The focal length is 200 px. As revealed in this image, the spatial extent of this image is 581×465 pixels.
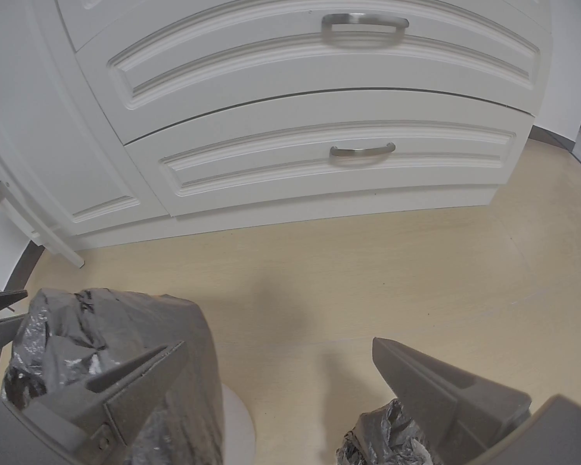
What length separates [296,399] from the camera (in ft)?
0.76

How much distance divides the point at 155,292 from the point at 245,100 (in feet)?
1.36

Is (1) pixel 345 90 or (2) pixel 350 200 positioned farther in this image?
(2) pixel 350 200

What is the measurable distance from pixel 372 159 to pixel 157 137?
0.36 metres

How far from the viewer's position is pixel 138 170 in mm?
312

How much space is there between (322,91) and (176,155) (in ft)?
0.83

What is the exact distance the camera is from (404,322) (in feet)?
0.93

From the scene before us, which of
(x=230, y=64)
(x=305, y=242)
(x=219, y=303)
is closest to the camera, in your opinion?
(x=230, y=64)

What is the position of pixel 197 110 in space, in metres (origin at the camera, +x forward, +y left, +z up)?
(0.250, 0.133, 0.180)

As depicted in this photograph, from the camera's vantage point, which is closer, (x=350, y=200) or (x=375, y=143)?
(x=375, y=143)

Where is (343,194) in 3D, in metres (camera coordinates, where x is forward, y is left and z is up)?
(0.393, -0.106, 0.074)

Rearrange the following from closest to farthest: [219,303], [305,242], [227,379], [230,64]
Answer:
[230,64], [227,379], [219,303], [305,242]

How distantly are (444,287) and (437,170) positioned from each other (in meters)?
0.22

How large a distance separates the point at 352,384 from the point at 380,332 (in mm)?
90

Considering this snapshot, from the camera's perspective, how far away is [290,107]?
0.855 feet

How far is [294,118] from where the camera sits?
0.895ft

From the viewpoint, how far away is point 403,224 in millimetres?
410

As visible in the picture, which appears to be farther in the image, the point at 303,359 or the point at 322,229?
the point at 322,229

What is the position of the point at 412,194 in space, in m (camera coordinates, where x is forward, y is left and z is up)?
(0.394, -0.262, 0.082)

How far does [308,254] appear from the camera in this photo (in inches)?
15.45

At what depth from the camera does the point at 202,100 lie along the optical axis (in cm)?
24.0

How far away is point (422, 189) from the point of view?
38.2cm

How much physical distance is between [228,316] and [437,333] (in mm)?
355
